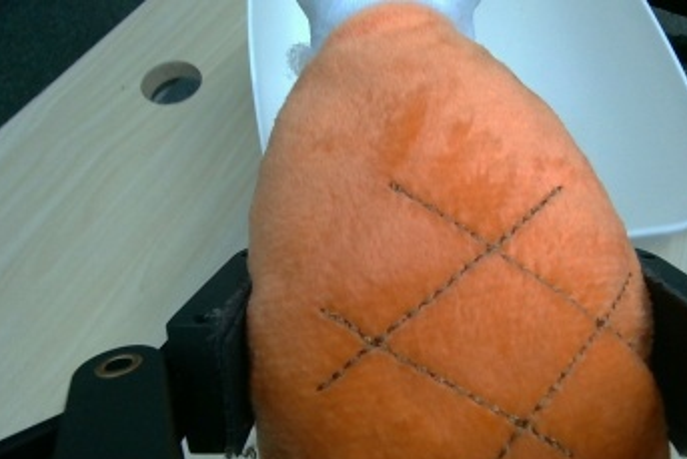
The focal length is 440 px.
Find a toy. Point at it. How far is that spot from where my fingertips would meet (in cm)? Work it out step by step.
Where the fingertips would meet: at (439, 269), depth ≈ 11.4 cm
Toy: at (449, 291), depth ≈ 6.4 cm
Forward = object depth - fingertip depth = 6.4 - 11.4 = -5.0 cm
Right of the fingertips ≈ -0.3 cm
Down from the fingertips ≈ 0.0 cm
Straight-line distance = sqrt(forward^2 + right^2 + down^2) = sqrt((-5.0)^2 + (-0.3)^2 + 0.0^2) = 5.0 cm
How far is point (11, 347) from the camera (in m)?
0.271
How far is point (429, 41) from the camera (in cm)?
7.7
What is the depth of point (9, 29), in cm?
122.4
